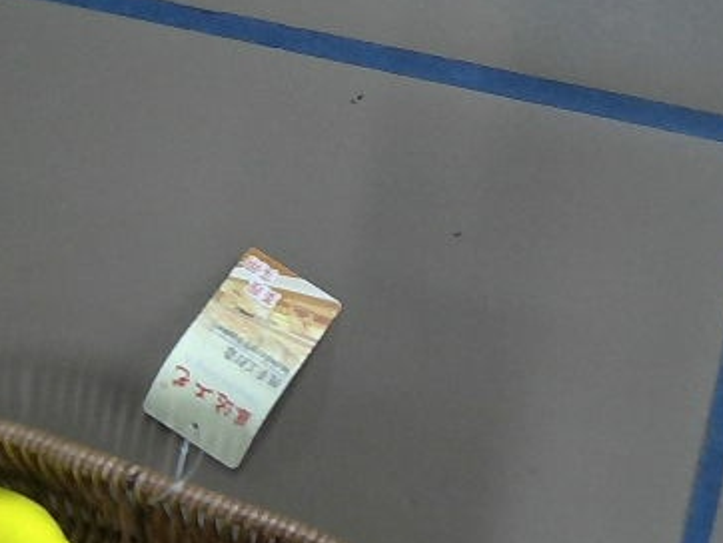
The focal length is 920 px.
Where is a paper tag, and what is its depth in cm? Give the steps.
Position in the image: (214, 392)
Edge pixels: (186, 437), (293, 273)
Size in the image = sqrt((293 - 186)^2 + (437 - 273)^2) = 196 px
True size ≈ 7.1 cm
Depth = focal length * true size / size in the image = 920 * 7.1 / 196 = 33.3 cm
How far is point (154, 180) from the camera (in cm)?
35.4
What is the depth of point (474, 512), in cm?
33.6
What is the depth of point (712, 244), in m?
0.339
